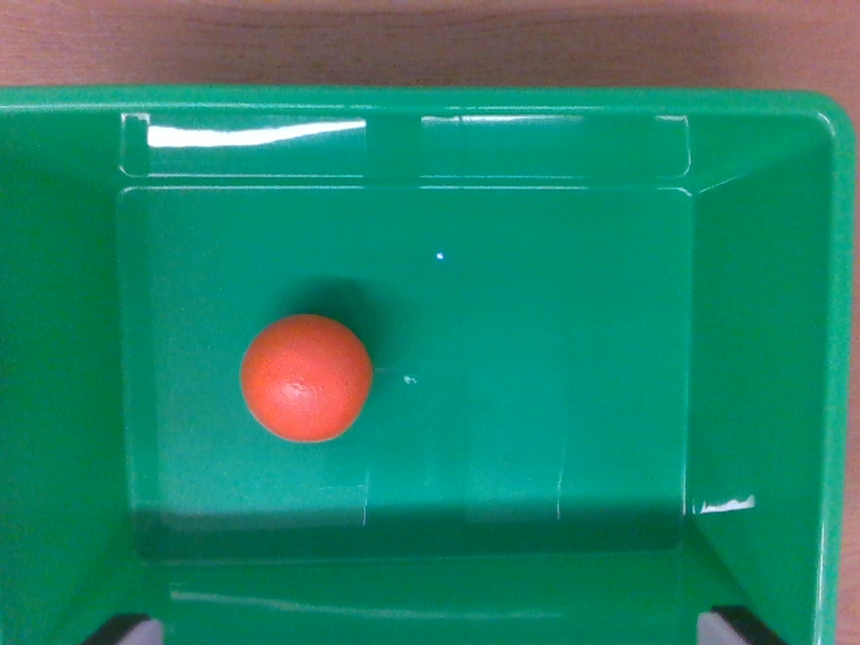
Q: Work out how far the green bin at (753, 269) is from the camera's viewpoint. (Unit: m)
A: 0.441
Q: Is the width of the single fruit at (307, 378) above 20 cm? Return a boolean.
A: False
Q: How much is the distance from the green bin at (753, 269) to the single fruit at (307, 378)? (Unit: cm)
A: 24.5
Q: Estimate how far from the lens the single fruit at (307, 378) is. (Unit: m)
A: 0.437
